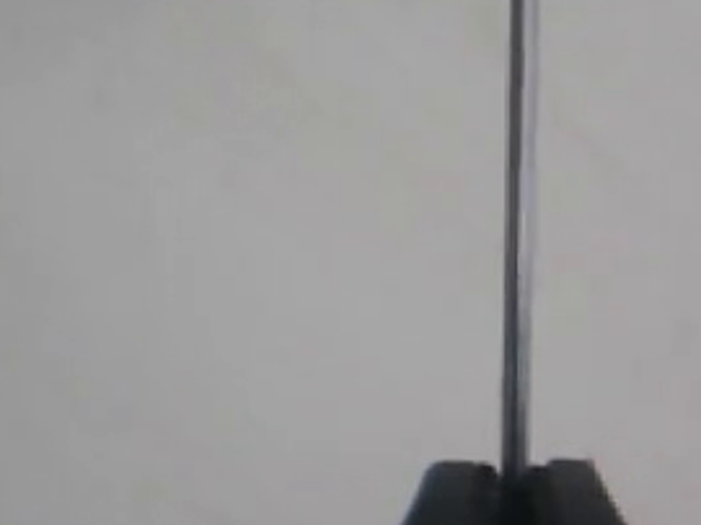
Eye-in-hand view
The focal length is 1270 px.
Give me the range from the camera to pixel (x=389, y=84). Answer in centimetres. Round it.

26 cm from the camera.

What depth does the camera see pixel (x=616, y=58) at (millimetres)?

Estimated at 246 mm.

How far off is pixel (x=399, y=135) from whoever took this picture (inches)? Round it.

I'd say 10 in.

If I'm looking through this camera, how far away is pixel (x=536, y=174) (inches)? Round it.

It's roughly 10 in from the lens.

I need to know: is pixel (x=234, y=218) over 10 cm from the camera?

Yes

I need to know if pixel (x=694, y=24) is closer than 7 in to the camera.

No

